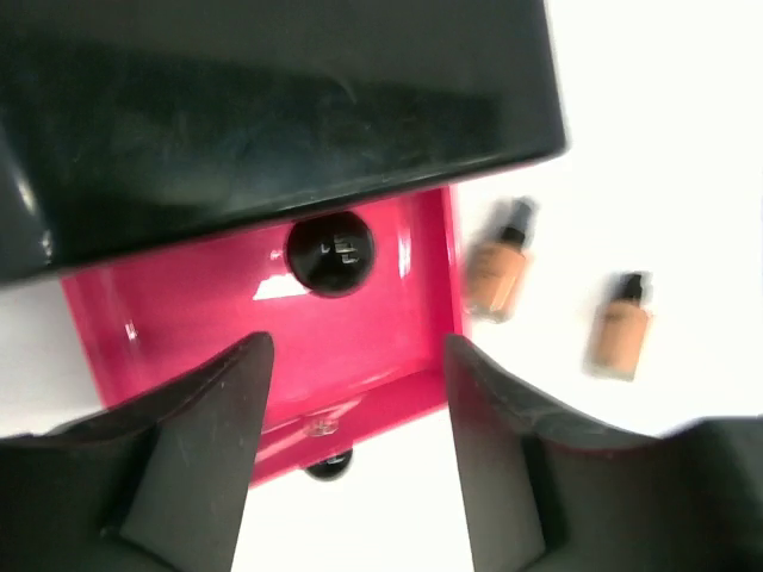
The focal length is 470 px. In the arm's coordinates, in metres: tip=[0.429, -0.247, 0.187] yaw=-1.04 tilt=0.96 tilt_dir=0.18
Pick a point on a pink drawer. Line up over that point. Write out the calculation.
Pink drawer: at (382, 299)
Going straight down, the gripper lands at: (275, 320)
Offset right in the picture ≈ 0.058 m
Offset up in the picture ≈ 0.010 m
Picture right, in the arm's axes = (cos(yaw), sin(yaw)) = (cos(-1.04), sin(-1.04)) = (0.506, -0.862)
Picture up, in the arm's axes = (-sin(yaw), cos(yaw)) = (0.862, 0.506)
Move = offset right * picture right + offset up * picture up = 0.058 * (0.506, -0.862) + 0.010 * (0.862, 0.506) = (0.038, -0.045) m
Goal = tip + move = (0.429, -0.247) + (0.038, -0.045) = (0.467, -0.292) m
Distance to move = sqrt(0.038^2 + (-0.045)^2) = 0.059 m
Lined up before moving (within 0.02 m)? 0.059 >= 0.02, so no
